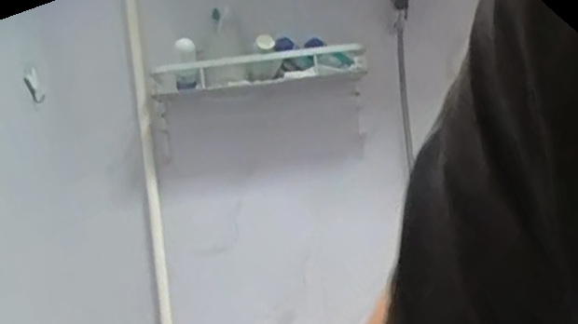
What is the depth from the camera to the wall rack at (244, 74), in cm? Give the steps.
Edge pixels: (152, 82), (366, 59)
Real size across the line of sight: about 38.4 cm
Size in pixels = sqrt((366 - 152)^2 + (82 - 59)^2) = 215 px
Focal length: about 610 px
Depth = focal length * real size / size in pixels = 610 * 38.4 / 215 = 108.9 cm
